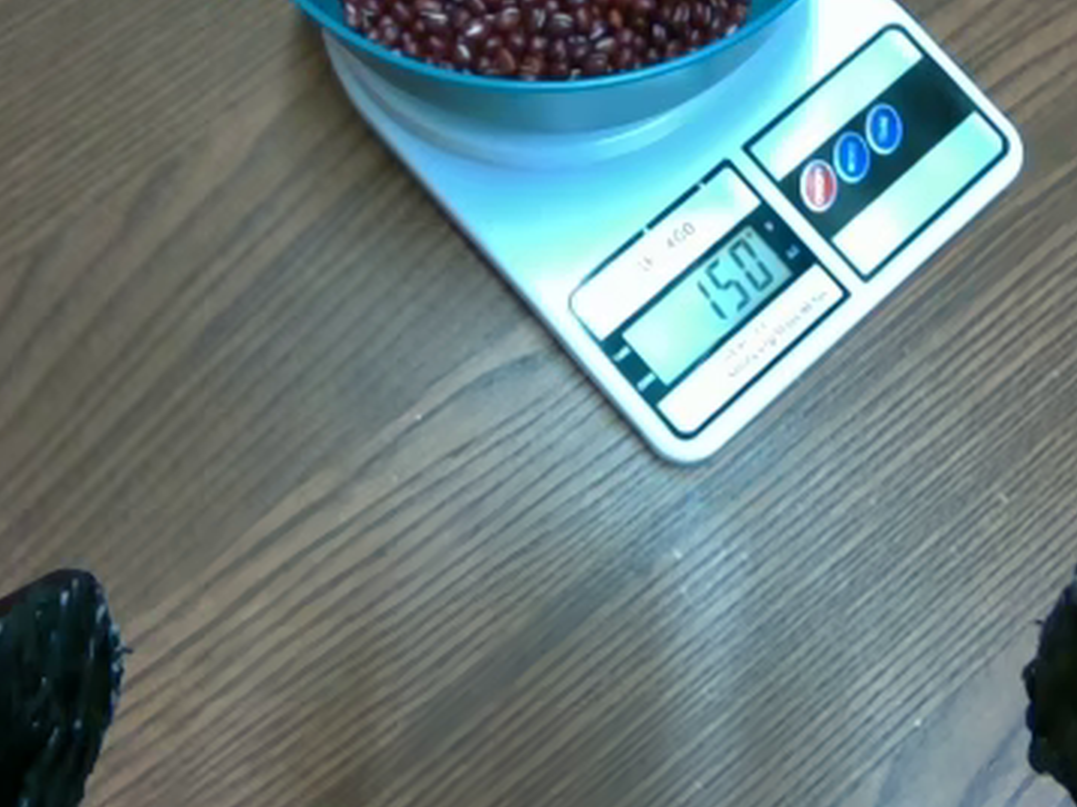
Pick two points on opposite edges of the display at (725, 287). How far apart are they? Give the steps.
Actual size ≈ 5.1 cm
Edge pixels: (645, 358), (772, 247)
Apparent size = √((772 − 645)² + (358 − 247)²) = 169 px
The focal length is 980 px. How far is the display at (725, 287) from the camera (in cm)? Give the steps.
Depth = focal length × actual size / apparent size = 980 × 5.1 / 169 = 29.6 cm
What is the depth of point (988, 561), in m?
0.28
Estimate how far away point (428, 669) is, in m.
0.28
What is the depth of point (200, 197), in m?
0.32
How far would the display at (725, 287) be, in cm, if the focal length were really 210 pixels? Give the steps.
Depth = focal length × actual size / apparent size = 210 × 5.1 / 169 = 6.3 cm
